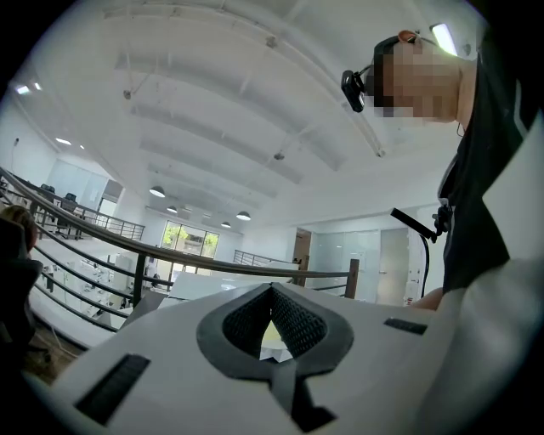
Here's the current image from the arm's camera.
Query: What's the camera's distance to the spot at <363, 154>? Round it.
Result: 2.60 metres
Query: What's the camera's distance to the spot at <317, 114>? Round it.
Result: 2.01 metres
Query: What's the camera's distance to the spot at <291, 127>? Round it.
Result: 2.43 metres
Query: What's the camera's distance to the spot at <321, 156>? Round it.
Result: 2.94 metres
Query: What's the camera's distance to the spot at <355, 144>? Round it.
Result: 2.43 metres
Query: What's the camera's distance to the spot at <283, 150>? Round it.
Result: 3.09 metres
